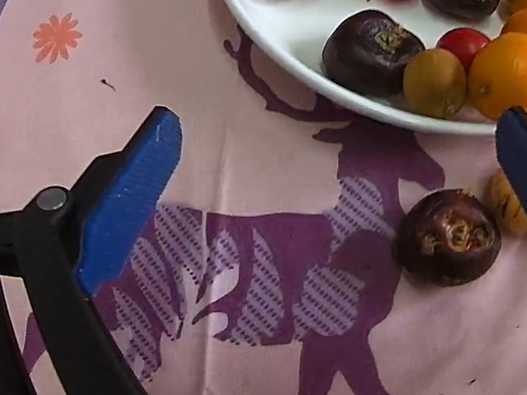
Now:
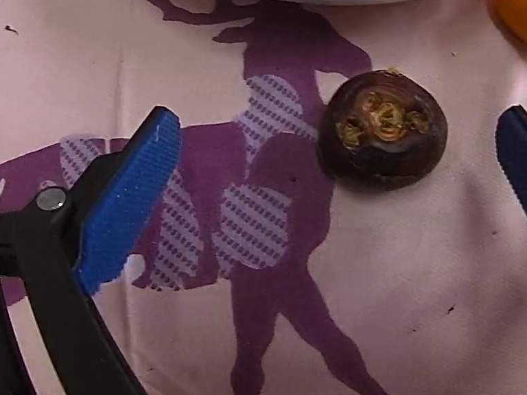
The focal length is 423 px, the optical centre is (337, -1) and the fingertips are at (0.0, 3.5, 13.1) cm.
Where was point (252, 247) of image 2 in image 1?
[325, 319]
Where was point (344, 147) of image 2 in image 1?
[421, 252]
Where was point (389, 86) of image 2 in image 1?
[463, 205]
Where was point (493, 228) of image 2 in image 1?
[517, 323]
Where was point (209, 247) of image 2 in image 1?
[289, 315]
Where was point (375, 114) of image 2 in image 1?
[450, 228]
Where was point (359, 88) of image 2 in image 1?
[440, 206]
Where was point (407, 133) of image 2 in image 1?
[472, 246]
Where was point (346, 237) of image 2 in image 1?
[403, 318]
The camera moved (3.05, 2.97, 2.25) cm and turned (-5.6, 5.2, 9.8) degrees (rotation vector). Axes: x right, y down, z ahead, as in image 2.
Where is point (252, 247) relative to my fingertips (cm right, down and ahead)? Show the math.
Same point in image 1: (325, 319)
Lens distortion: too large to triangulate
Estimated depth ≈ 11.6 cm
Right of the camera ≈ -2.7 cm
Down from the camera ≈ 7.9 cm
Offset = (right, down, depth) - fingertips = (-2.7, 7.9, 11.6) - (0.0, 3.5, 13.1) = (-2.7, 4.4, -1.5) cm
Between the fingers? no
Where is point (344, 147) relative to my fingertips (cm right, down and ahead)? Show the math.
Same point in image 1: (421, 252)
Lens distortion: too large to triangulate
Estimated depth ≈ 12.2 cm
Right of the camera ≈ 0.2 cm
Down from the camera ≈ 4.5 cm
Offset = (right, down, depth) - fingertips = (0.2, 4.5, 12.2) - (0.0, 3.5, 13.1) = (0.2, 1.0, -0.9) cm
Between the fingers? yes
